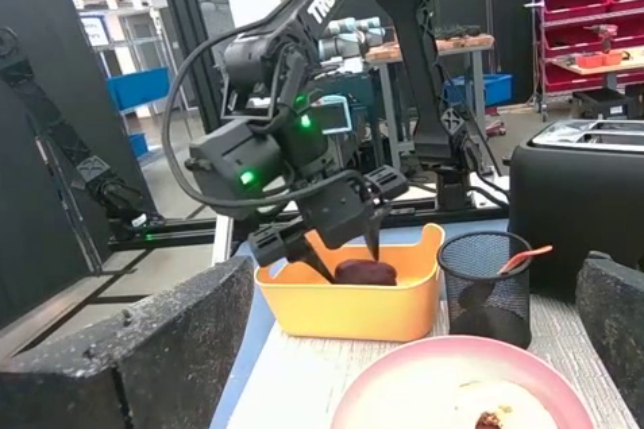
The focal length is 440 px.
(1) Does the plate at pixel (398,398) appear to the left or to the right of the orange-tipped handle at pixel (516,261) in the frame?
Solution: Left
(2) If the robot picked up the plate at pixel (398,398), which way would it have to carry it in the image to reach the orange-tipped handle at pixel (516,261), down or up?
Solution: Up
